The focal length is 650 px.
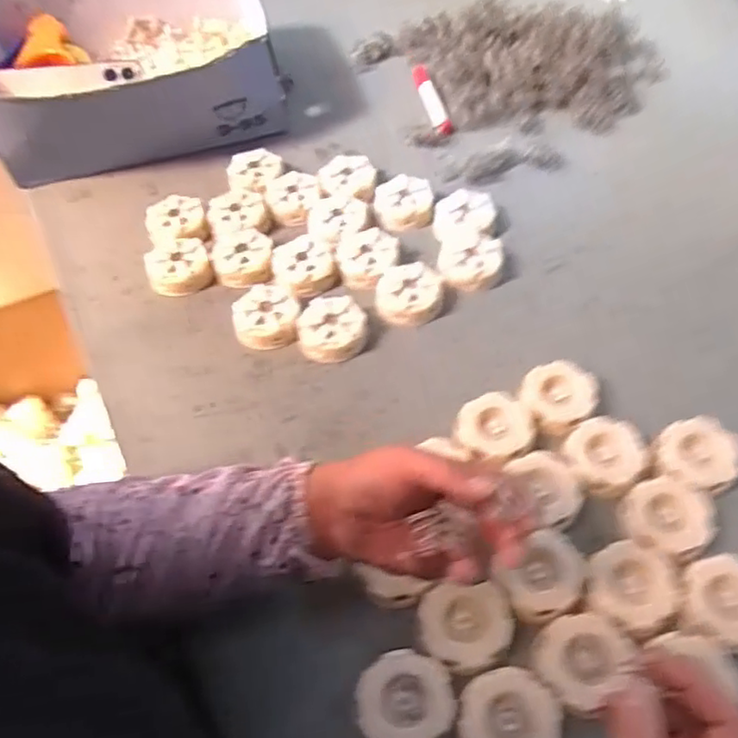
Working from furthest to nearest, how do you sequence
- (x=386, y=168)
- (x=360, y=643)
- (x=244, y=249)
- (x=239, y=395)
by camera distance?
(x=386, y=168)
(x=244, y=249)
(x=239, y=395)
(x=360, y=643)

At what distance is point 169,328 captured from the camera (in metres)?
0.640

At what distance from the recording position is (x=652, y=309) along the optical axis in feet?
2.027

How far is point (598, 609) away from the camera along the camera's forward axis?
0.444 m

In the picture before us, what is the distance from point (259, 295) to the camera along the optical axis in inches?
24.56

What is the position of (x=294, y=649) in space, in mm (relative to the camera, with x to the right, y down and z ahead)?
(-52, 198, 457)

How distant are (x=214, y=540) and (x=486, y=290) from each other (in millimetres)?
358

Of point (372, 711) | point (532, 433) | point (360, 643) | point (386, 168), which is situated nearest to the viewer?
point (372, 711)

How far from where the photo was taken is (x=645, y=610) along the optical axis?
1.442ft

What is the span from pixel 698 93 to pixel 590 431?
1.824 feet

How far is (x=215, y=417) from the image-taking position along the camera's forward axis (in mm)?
574

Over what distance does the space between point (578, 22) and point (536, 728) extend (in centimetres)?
81.0

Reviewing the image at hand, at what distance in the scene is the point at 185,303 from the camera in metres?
0.655

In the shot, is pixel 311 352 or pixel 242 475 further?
pixel 311 352

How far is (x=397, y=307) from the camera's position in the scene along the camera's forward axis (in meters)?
0.620

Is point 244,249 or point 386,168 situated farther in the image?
point 386,168

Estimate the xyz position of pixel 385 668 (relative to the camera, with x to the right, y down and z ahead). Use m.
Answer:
(0.011, 0.198, 0.425)

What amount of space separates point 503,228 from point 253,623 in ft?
1.504

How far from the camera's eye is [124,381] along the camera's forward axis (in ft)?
1.983

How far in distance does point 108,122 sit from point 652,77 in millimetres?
675

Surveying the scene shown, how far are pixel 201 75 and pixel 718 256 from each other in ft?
1.853

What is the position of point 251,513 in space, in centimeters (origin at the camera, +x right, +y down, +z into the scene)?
(-7.8, 9.5, 42.9)

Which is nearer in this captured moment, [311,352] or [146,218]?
[311,352]
